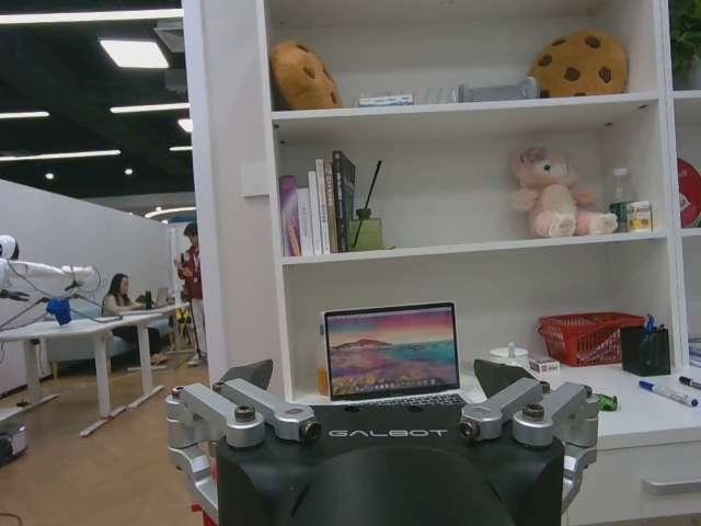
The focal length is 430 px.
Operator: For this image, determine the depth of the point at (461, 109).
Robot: 3.4 feet
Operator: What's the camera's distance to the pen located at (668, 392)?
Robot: 2.8 feet
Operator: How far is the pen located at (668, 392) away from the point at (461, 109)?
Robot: 2.5 feet
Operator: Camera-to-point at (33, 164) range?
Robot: 18.0 feet
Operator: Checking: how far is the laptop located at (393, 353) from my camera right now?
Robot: 3.2 feet
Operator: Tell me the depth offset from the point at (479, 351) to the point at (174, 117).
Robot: 16.2 feet
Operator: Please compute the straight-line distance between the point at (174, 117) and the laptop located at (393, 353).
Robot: 20.8 feet
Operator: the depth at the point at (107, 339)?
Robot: 15.7 feet
